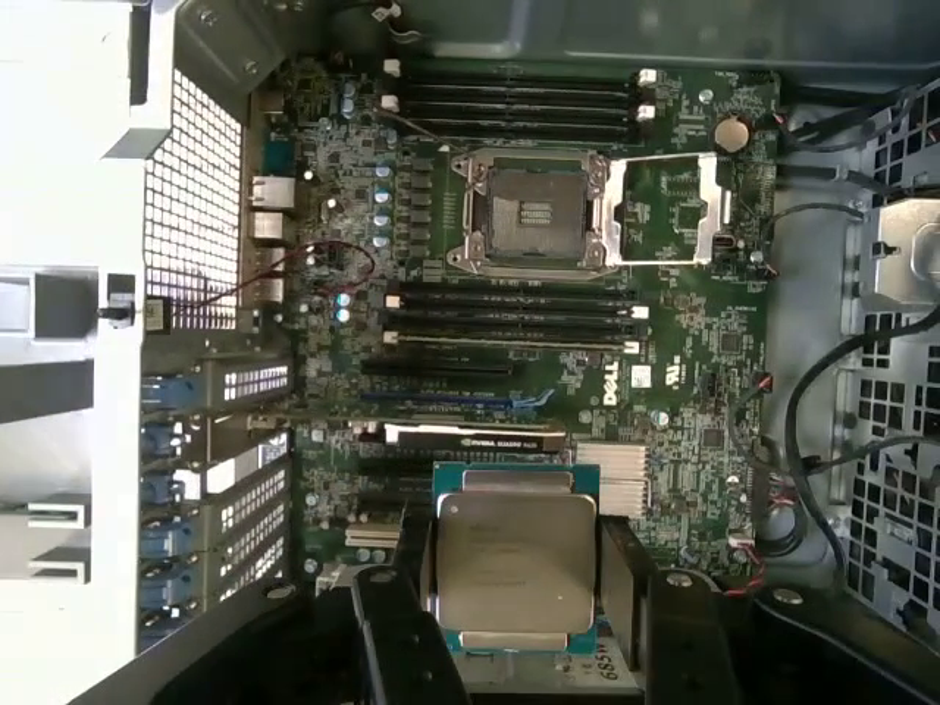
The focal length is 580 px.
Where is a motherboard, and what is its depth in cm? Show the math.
Pixel: (533, 279)
Endpoints: (284, 320), (764, 320)
Size in the image = 764 - 284 = 480 px
Real size ~ 29.2 cm
Distance = focal length * real size / size in the image = 580 * 29.2 / 480 = 35.3 cm
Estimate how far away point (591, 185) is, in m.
0.346
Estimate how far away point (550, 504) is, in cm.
15.6
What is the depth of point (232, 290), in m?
0.306
